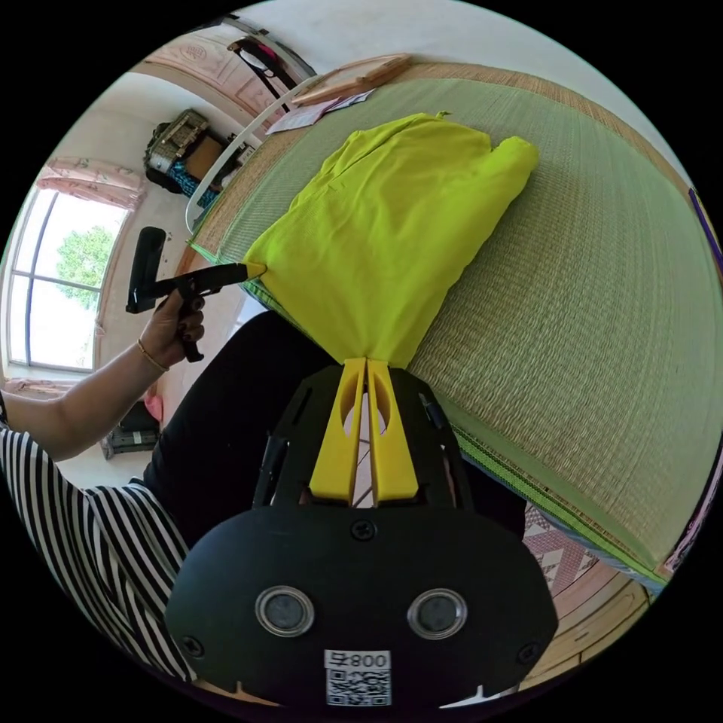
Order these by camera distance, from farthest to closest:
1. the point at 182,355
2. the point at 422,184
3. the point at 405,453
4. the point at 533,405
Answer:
the point at 182,355, the point at 422,184, the point at 533,405, the point at 405,453

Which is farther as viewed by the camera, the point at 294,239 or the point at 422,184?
the point at 294,239

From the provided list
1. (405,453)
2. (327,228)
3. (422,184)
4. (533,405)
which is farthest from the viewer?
(327,228)

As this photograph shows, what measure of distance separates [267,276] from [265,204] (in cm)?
28.0

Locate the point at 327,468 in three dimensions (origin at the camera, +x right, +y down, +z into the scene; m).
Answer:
(-0.013, 0.034, 0.065)

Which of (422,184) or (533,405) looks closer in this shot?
(533,405)

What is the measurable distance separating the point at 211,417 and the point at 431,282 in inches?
12.98

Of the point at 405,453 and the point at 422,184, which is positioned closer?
the point at 405,453

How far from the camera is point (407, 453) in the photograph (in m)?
0.071

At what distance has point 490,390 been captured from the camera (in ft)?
0.582

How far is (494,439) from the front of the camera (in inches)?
6.68

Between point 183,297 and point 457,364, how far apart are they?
39.5 cm

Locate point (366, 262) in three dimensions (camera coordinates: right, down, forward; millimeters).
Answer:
(1, -114, 215)

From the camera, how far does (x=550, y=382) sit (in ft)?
0.504

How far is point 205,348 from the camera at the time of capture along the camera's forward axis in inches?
64.25

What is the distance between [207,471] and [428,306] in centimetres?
34.9

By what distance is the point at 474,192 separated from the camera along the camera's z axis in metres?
0.160

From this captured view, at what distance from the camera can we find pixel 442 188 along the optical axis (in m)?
0.183

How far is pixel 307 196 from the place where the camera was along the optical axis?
26.8 cm

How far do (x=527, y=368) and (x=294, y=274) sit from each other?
0.951ft

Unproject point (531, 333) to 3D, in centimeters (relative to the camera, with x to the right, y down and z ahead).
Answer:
(16.1, -3.2, 16.7)

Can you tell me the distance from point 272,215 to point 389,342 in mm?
400

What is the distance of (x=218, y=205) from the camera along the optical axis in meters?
0.530
